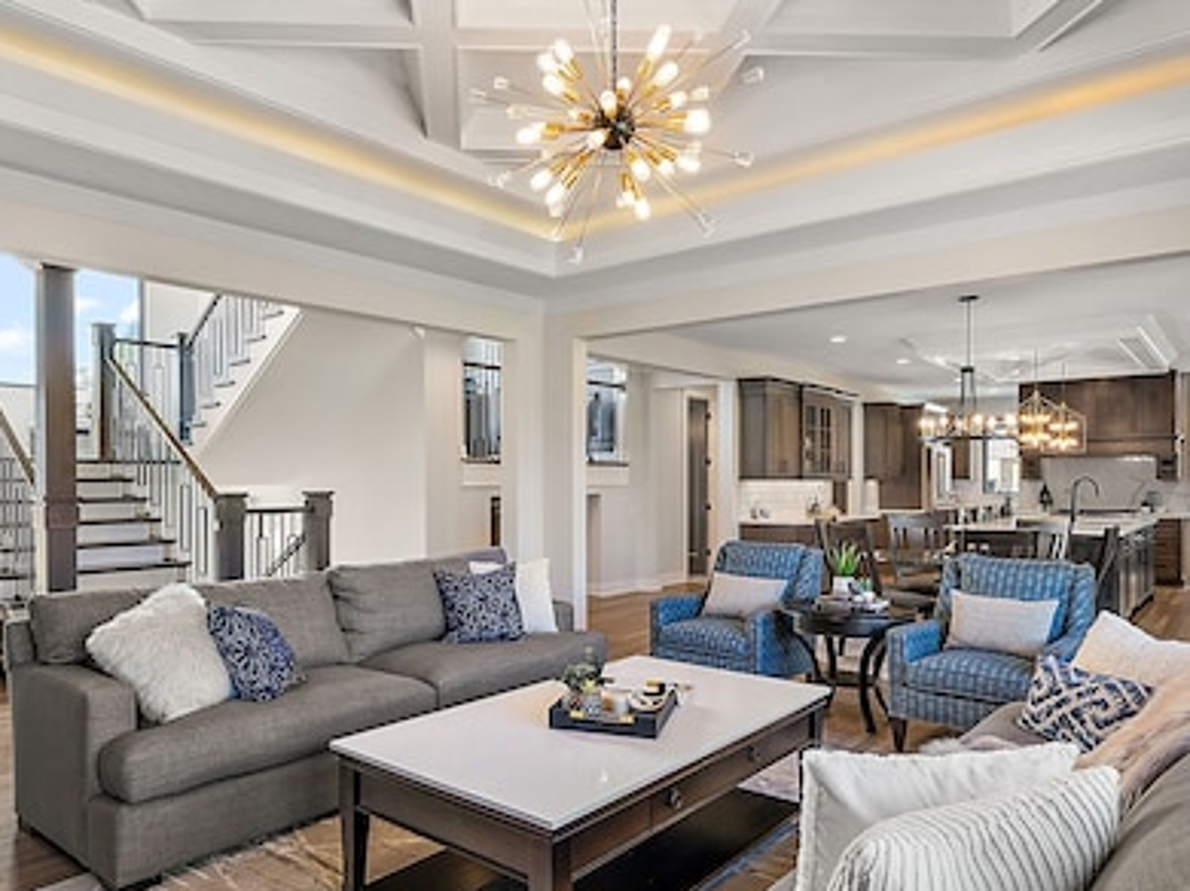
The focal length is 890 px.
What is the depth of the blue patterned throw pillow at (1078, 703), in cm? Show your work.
Endpoints: (1033, 667), (1146, 703)
Physical span: about 34.3 cm
Span in the image = sqrt((1146 - 1033)^2 + (703 - 667)^2) = 119 px
Depth = focal length * physical span / span in the image = 890 * 34.3 / 119 = 256.5 cm
